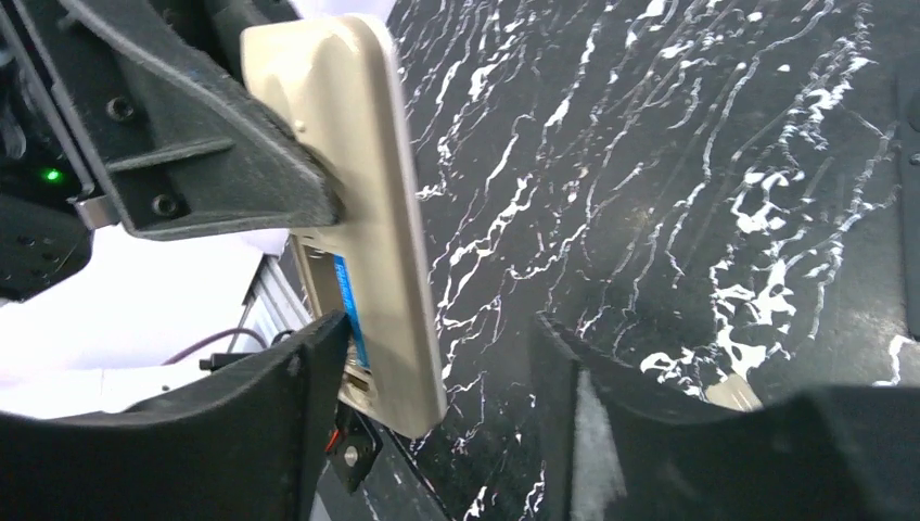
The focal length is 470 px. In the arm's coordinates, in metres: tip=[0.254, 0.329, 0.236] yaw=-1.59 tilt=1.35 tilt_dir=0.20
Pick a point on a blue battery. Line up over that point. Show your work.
Blue battery: pixel (349, 304)
Going straight down, the gripper lands at: (436, 320)
Error right in the image ≈ -0.011 m
Error up in the image ≈ 0.003 m
Image right, in the arm's axes = (cos(yaw), sin(yaw)) = (cos(-1.59), sin(-1.59)) = (-0.019, -1.000)
Image up, in the arm's axes = (-sin(yaw), cos(yaw)) = (1.000, -0.019)
Move = error right × image right + error up × image up = -0.011 × (-0.019, -1.000) + 0.003 × (1.000, -0.019) = (0.003, 0.011) m
Target = tip + move = (0.254, 0.329) + (0.003, 0.011) = (0.257, 0.340) m
Distance to move = √(0.003² + 0.011²) = 0.011 m
Already lined up (within 0.02 m)? 0.011 < 0.02, so yes
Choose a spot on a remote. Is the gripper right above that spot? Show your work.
Remote: pixel (358, 163)
Going straight down, the gripper lands at: (436, 320)
Error right in the image ≈ 0.020 m (as if seen from straight overhead; perspective puts the point's pixel left of the landing spot)
Error up in the image ≈ 0.026 m
Image right, in the arm's axes = (cos(yaw), sin(yaw)) = (cos(-1.59), sin(-1.59)) = (-0.019, -1.000)
Image up, in the arm's axes = (-sin(yaw), cos(yaw)) = (1.000, -0.019)
Move = error right × image right + error up × image up = 0.020 × (-0.019, -1.000) + 0.026 × (1.000, -0.019) = (0.026, -0.020) m
Target = tip + move = (0.254, 0.329) + (0.026, -0.020) = (0.280, 0.309) m
Distance to move = √(0.026² + (-0.020)²) = 0.033 m
Lined up (within 0.02 m)? 0.033 ≥ 0.02, so no
